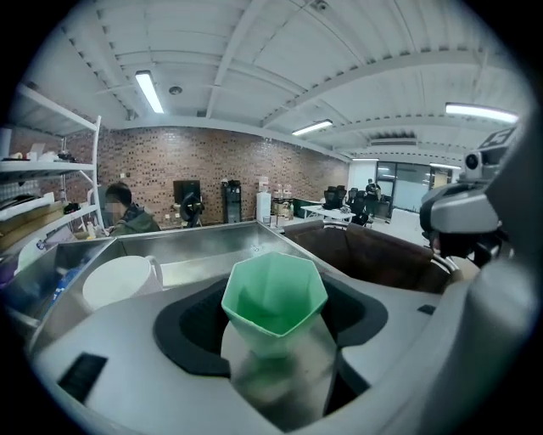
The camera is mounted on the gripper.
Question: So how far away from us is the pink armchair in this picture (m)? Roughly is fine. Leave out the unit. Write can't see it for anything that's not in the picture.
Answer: can't see it

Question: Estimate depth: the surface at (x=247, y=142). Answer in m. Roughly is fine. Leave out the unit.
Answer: 3.1

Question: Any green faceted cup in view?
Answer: yes

